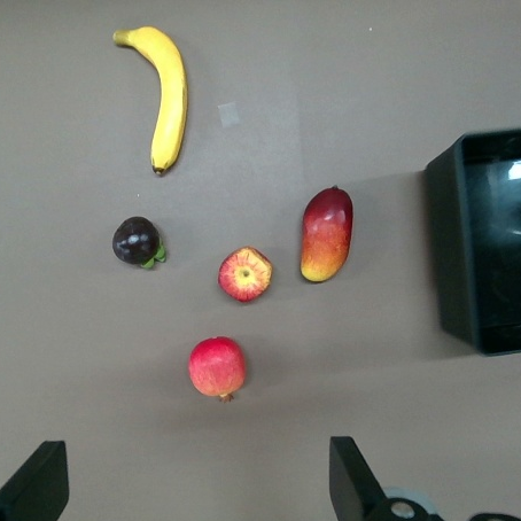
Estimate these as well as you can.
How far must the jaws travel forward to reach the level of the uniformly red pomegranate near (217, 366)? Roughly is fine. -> 0.40 m
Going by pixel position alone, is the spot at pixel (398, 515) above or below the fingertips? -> Below
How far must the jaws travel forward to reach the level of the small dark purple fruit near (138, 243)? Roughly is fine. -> 0.41 m
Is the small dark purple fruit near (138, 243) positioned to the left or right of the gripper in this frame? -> Left
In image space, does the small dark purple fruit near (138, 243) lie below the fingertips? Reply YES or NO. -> NO
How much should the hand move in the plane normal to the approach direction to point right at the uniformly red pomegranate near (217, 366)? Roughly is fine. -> Left 0.01 m, down 0.08 m
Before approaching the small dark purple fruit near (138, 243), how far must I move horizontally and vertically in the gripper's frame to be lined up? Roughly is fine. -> Left 0.11 m, up 0.07 m
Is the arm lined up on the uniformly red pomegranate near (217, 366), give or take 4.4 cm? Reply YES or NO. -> NO
